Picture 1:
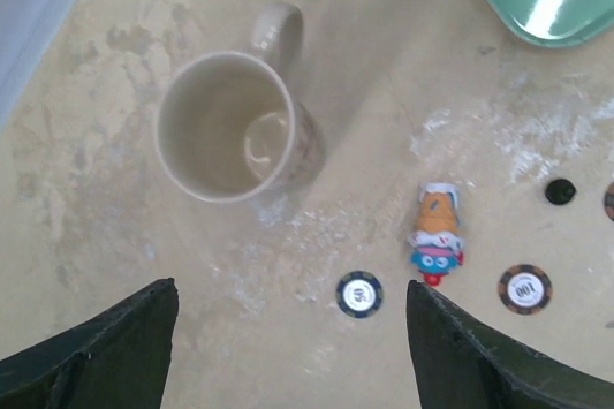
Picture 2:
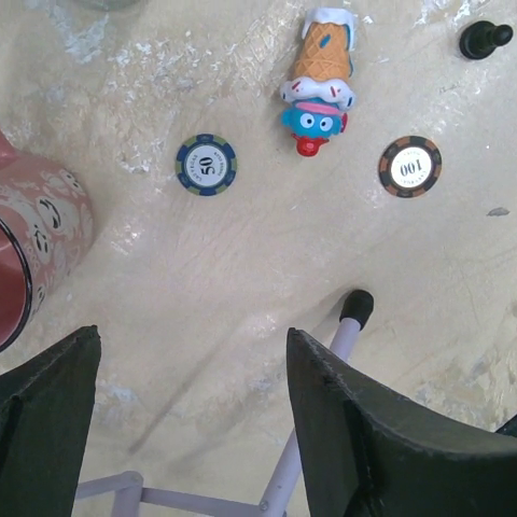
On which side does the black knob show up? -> Right
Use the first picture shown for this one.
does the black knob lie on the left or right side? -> Right
